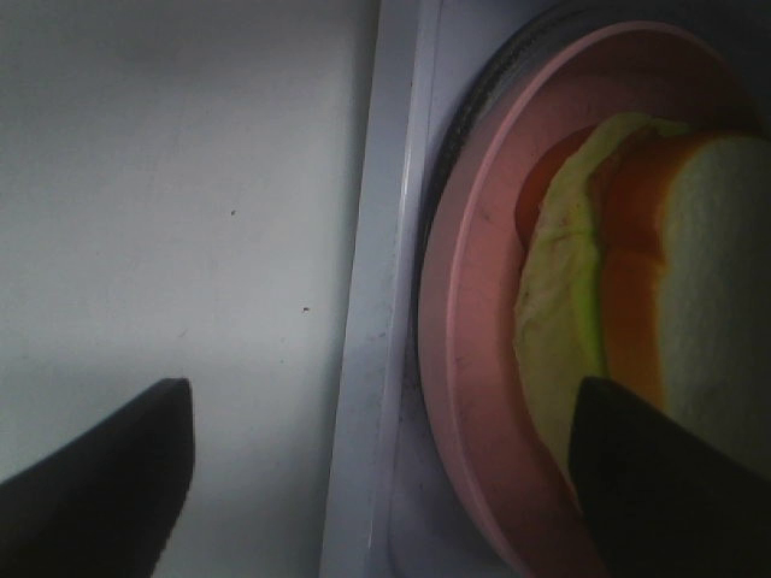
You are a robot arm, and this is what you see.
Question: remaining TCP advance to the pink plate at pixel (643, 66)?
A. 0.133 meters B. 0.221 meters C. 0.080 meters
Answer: A.

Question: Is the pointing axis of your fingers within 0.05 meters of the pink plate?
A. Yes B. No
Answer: B.

